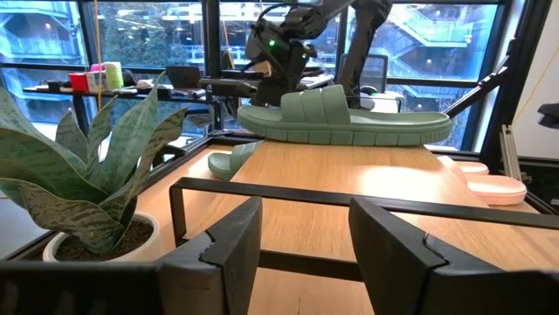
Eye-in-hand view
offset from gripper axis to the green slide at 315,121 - 3.5 centimeters to the right, 2.7 centimeters down
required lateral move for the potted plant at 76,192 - Left
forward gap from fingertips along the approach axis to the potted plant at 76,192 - 10.3 centimeters
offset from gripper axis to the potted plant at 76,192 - 17.4 centimeters to the left, 4.5 centimeters down
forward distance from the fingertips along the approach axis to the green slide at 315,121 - 29.0 centimeters
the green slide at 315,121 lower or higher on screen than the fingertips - Higher
